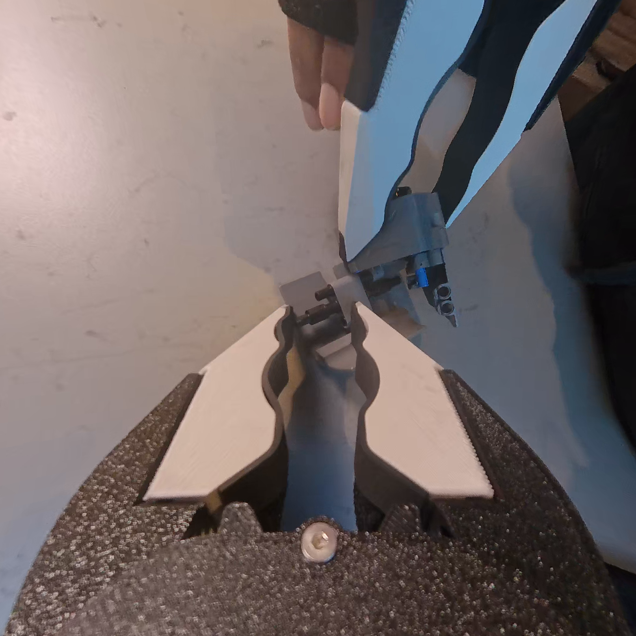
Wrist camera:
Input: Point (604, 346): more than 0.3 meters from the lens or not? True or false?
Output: false
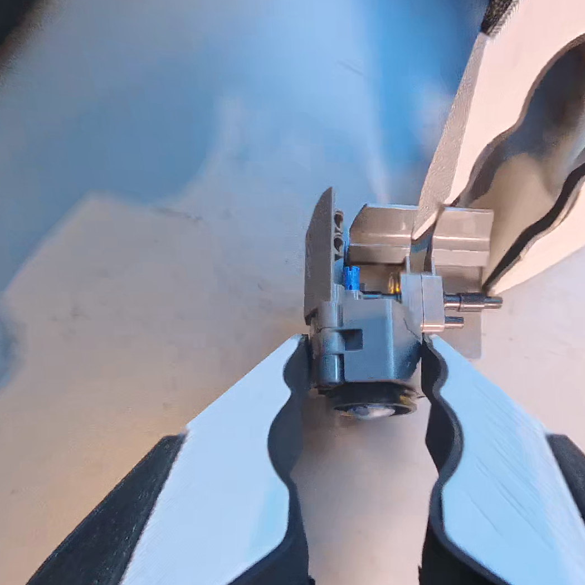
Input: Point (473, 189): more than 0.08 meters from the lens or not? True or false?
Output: true
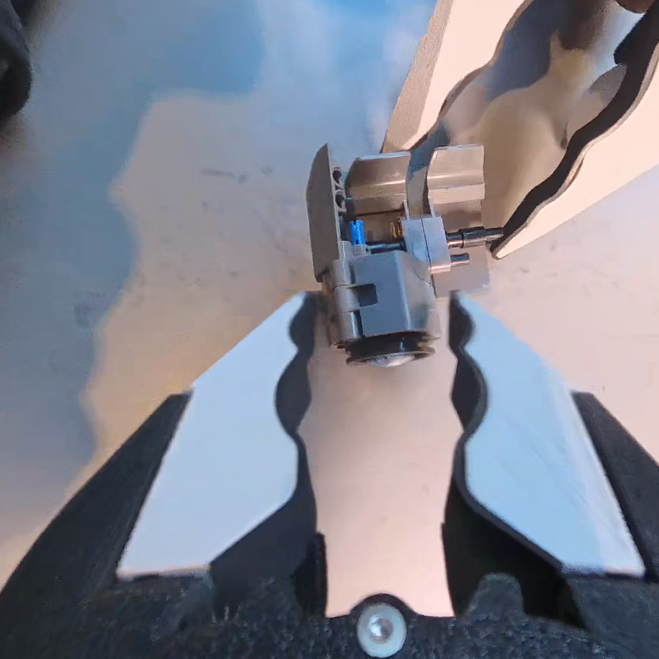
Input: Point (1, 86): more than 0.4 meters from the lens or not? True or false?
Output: false
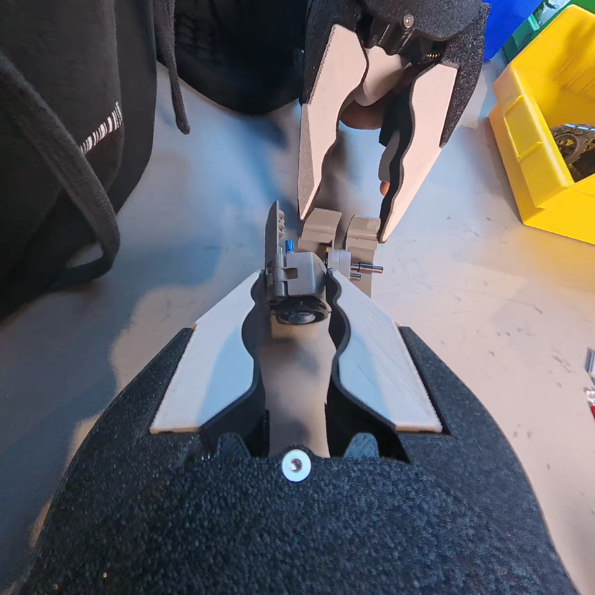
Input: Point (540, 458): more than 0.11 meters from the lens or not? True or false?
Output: true
